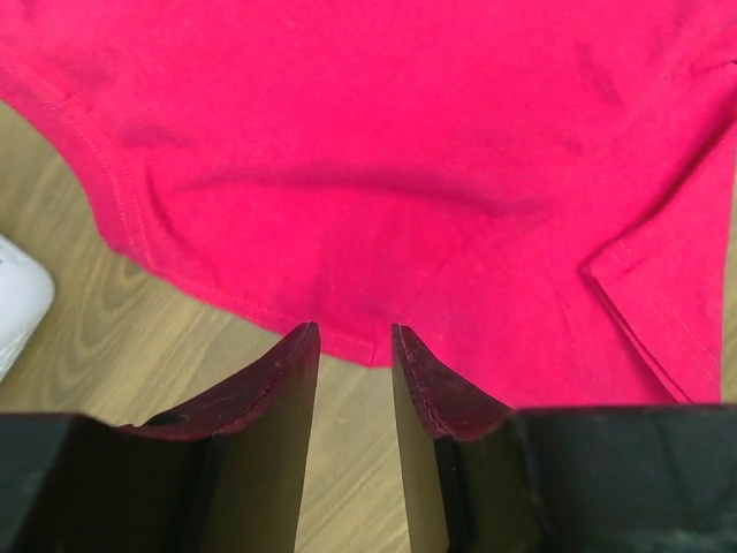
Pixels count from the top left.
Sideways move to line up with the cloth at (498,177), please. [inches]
I'd say 2.6 inches right.
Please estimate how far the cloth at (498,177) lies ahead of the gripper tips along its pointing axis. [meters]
About 0.090 meters.
